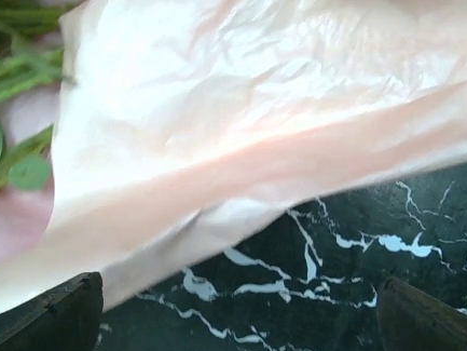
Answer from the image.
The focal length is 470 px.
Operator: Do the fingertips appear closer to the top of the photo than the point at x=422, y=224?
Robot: nope
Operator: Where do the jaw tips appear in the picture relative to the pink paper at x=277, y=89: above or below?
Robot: below
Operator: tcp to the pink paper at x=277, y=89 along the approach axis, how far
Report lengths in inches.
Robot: 3in
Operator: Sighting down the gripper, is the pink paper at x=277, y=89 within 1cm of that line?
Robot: nope
